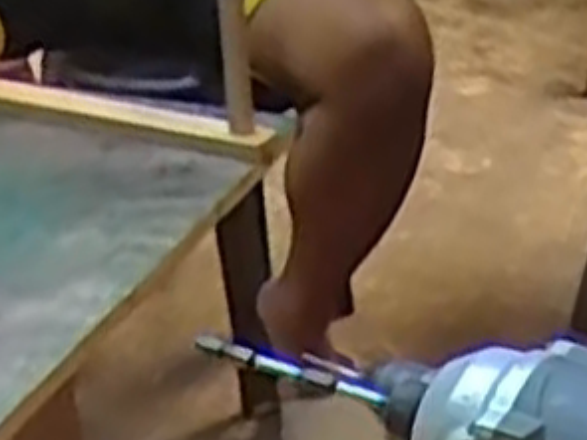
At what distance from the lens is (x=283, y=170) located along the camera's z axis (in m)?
1.674

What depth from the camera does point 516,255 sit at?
7.775ft

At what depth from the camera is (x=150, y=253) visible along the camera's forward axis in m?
1.236

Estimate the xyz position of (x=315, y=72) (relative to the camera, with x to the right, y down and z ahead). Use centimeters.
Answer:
(2.6, -16.4, 157.1)

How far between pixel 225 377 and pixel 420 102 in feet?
1.680

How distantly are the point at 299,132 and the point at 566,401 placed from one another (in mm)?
1252

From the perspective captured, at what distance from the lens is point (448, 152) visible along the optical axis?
8.895 feet

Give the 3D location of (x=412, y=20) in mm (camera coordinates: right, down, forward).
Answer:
(129, -213, 1492)

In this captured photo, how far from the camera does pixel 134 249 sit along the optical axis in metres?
1.241

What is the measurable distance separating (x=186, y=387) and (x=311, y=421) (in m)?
0.228

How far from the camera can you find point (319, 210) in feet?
5.558

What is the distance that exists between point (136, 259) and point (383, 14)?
1.430 ft

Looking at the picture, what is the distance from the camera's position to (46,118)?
59.42 inches

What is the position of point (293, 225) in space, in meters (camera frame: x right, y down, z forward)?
(0.001, 0.008, 1.715)

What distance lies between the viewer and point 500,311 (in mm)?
2146

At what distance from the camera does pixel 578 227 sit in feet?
7.944
